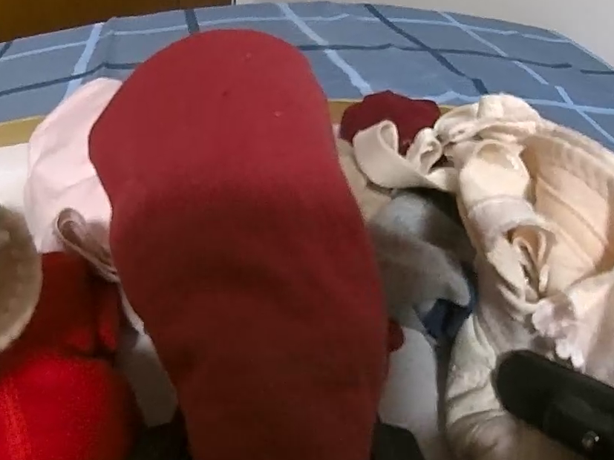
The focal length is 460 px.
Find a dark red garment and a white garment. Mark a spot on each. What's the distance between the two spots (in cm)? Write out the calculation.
Dark red garment: at (240, 243), depth ≈ 7.9 cm
White garment: at (570, 234), depth ≈ 10.9 cm
Offset across the image ≈ 9.0 cm
Depth offset = 10.9 - 7.9 = 3.0 cm
Distance = √(offset across the image² + depth offset²) = √(9.0² + 3.0²) = 9.5 cm
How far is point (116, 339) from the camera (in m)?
0.15
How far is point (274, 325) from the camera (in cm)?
7.7
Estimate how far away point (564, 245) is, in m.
0.11
